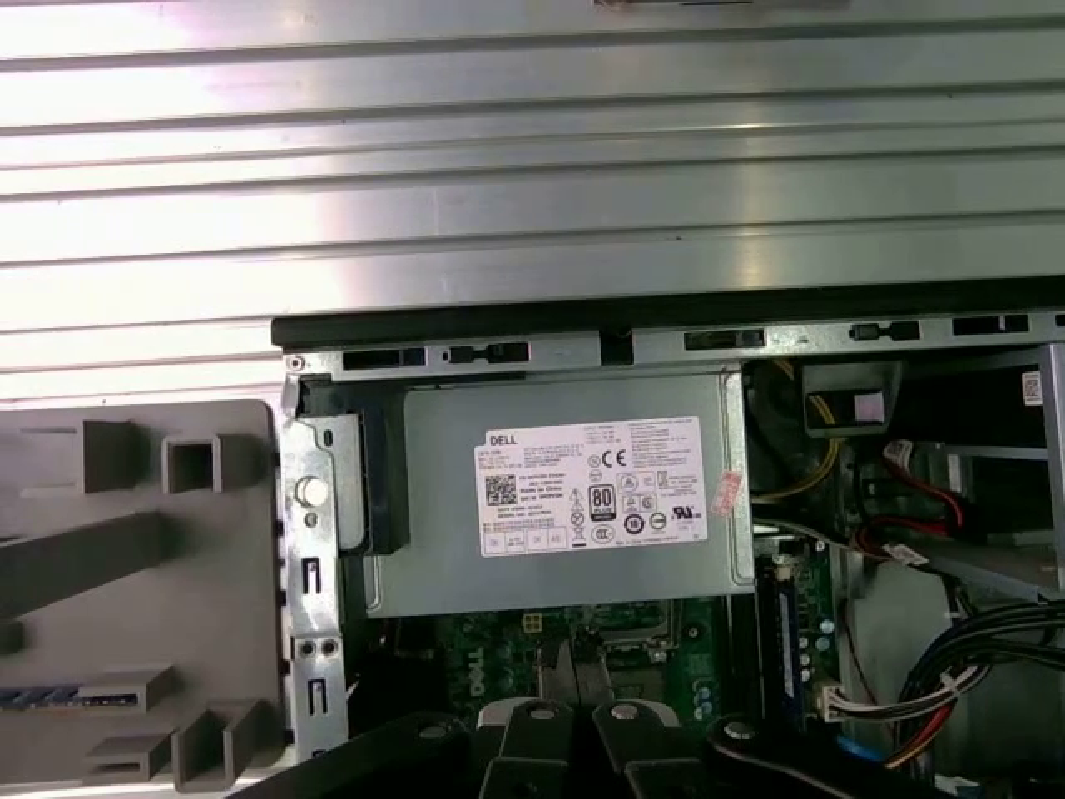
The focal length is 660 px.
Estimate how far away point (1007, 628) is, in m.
0.297
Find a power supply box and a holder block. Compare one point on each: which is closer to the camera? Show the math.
Power supply box: at (564, 498), depth ≈ 22.4 cm
Holder block: at (135, 568), depth ≈ 34.9 cm
Comparison: 22.4 < 34.9
Closer to the camera: power supply box
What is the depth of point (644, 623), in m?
0.362
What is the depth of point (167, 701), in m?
0.366
